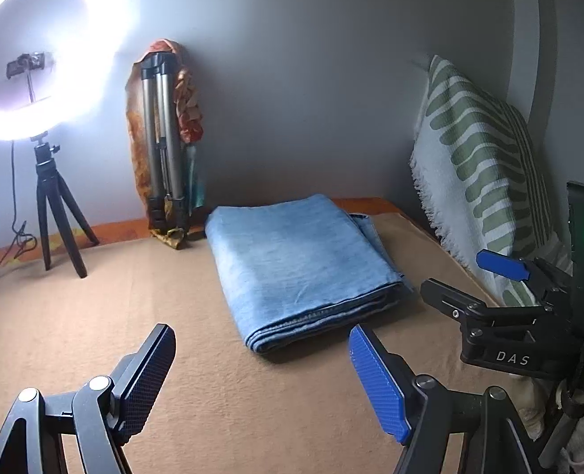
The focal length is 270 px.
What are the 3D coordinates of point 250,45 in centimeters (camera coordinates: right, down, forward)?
(-6.0, -32.3, 37.4)

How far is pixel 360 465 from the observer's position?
183 mm

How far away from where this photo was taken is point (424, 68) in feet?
1.711

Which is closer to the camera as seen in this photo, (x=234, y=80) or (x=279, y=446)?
(x=279, y=446)

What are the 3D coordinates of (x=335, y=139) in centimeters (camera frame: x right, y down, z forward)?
(9.4, -20.4, 54.5)

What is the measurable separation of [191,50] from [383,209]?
521mm

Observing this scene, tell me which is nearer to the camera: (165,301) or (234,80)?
(165,301)

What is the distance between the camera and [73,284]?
0.298 meters

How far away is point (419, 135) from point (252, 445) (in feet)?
2.206

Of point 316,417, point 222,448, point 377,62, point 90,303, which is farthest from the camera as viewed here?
point 377,62

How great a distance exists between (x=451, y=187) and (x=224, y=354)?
548 mm

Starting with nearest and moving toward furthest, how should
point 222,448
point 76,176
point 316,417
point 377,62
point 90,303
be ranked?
1. point 222,448
2. point 316,417
3. point 90,303
4. point 76,176
5. point 377,62

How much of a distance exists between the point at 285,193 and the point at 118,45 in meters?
0.430

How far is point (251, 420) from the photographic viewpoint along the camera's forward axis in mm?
213

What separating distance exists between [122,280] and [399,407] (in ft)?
1.220

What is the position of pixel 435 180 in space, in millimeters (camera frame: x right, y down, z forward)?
(321, -128, 542)

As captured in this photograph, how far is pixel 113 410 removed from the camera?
5.5 centimetres

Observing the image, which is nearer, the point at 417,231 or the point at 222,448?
the point at 222,448

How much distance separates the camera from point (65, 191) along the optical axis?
0.971 feet

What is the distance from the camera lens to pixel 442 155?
1.713 feet

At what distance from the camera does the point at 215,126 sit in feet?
1.419

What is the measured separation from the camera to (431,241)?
542mm

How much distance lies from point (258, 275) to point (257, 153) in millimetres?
273
